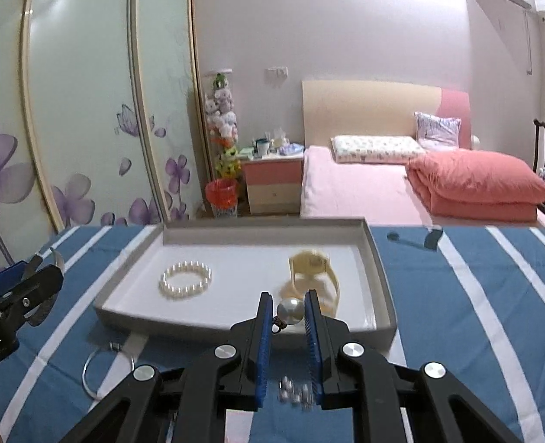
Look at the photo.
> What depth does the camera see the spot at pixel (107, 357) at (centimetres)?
around 22 cm
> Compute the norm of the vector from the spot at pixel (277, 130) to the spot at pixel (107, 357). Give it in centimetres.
around 205 cm
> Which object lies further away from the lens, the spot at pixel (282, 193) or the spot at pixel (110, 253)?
the spot at pixel (282, 193)
